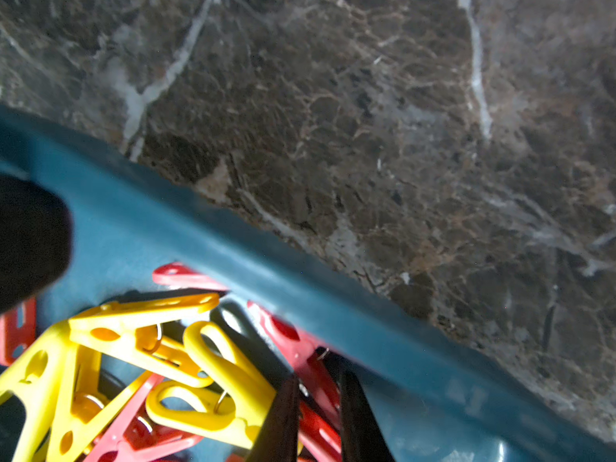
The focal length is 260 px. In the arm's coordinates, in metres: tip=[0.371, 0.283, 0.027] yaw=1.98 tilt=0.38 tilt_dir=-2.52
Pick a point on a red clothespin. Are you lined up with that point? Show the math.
Red clothespin: at (315, 382)
Spot straight below the gripper: (316, 384)
Error right in the image ≈ -0.001 m
Error up in the image ≈ 0.001 m
Image right, in the arm's axes = (cos(yaw), sin(yaw)) = (cos(1.98), sin(1.98)) = (-0.398, 0.917)
Image up, in the arm's axes = (-sin(yaw), cos(yaw)) = (-0.917, -0.398)
Move = error right × image right + error up × image up = -0.001 × (-0.398, 0.917) + 0.001 × (-0.917, -0.398) = (-0.001, -0.001) m
Target = tip + move = (0.371, 0.283) + (-0.001, -0.001) = (0.370, 0.282) m
Distance to move = √((-0.001)² + (-0.001)²) = 0.001 m
Lined up (within 0.02 m)? 0.001 < 0.02, so yes
